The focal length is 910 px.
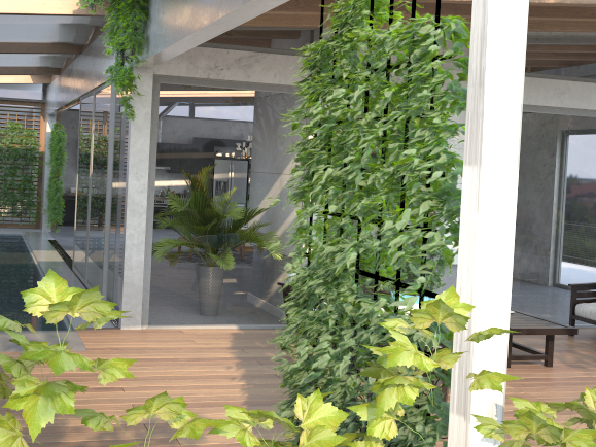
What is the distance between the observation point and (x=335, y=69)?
4167 mm

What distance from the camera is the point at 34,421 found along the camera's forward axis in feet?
5.94

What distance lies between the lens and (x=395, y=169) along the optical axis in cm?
353

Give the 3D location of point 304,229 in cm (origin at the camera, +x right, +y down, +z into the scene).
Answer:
(3, 3, 457)

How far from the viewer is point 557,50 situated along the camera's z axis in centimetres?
1097

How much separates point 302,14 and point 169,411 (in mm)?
7569

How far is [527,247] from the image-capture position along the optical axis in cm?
1103

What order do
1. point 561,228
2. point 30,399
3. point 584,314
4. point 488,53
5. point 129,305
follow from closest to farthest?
point 30,399
point 488,53
point 129,305
point 584,314
point 561,228

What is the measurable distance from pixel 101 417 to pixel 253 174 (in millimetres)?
7707

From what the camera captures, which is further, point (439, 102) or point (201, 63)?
point (201, 63)

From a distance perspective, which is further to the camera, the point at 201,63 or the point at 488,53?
the point at 201,63

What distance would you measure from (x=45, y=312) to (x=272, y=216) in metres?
8.02

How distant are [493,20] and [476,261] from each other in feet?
2.49

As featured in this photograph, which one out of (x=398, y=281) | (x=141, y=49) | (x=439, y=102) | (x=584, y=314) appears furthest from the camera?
(x=584, y=314)

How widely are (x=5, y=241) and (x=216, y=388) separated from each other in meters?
13.1

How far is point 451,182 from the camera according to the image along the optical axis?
310cm

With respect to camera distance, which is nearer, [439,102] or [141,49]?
[439,102]

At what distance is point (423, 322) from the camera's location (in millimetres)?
2296

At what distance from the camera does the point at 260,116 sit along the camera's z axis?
9808 mm

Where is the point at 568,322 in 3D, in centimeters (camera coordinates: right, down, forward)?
(329, 121, 1130)

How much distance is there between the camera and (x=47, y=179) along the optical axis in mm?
21164

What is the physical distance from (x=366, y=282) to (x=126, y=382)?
3951 mm

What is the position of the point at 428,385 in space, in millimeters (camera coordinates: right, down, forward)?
(314, 389, 2224)
